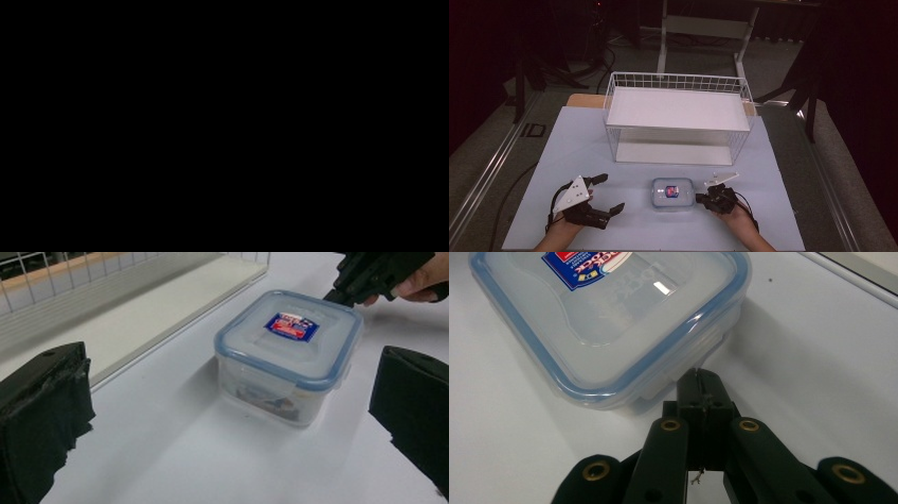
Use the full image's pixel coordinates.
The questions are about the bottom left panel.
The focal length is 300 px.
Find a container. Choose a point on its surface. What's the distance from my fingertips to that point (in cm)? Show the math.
Where the fingertips would meet: at (228, 365), depth ≈ 11.4 cm
Container: at (288, 346), depth ≈ 21.9 cm
Ahead = object depth − fingertip depth = 21.9 − 11.4 = 10.5 cm
Right of the fingertips ≈ 5.3 cm
Down from the fingertips ≈ -0.7 cm
Total distance = √(ahead² + right² + down²) = √(10.5² + 5.3² + (-0.7)²) = 11.8 cm
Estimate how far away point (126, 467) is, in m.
0.195
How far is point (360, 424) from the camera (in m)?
0.226
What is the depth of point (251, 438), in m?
0.215
